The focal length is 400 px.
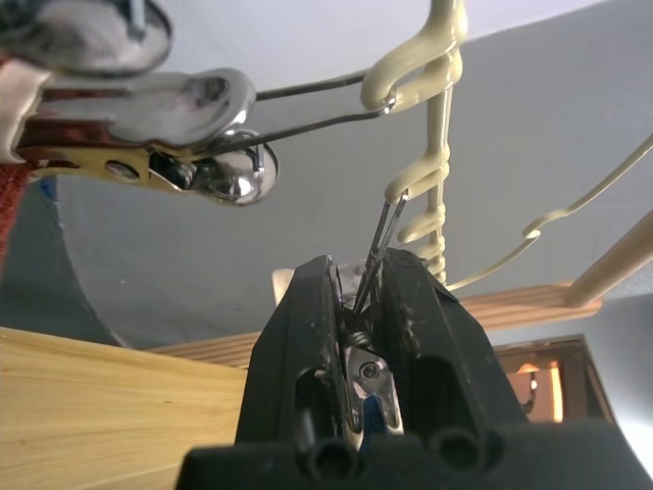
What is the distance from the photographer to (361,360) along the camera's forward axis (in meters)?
0.09

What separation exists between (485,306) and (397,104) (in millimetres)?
441

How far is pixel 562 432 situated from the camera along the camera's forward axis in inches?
1.94

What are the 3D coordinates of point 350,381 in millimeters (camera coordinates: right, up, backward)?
(5, -30, -87)

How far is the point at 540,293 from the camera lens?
0.46 meters

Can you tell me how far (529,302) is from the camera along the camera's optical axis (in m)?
0.47

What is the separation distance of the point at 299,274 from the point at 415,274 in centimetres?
2.6

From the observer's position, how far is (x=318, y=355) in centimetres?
6.5

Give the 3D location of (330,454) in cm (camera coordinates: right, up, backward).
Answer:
(0.0, -2.7, -5.1)

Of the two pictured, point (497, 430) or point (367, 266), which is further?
point (367, 266)

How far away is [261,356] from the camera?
0.07 meters

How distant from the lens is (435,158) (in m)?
0.11

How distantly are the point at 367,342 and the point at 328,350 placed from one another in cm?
2.3

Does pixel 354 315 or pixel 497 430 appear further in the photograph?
pixel 354 315

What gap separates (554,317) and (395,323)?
1.483 feet

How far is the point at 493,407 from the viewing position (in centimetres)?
6.0

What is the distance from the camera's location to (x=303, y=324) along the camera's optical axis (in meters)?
0.07

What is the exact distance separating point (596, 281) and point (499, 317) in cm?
11.6

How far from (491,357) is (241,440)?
4.2cm

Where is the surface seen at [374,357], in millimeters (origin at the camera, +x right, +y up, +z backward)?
(10, -24, -86)

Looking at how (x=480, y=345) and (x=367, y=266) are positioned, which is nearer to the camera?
(x=480, y=345)
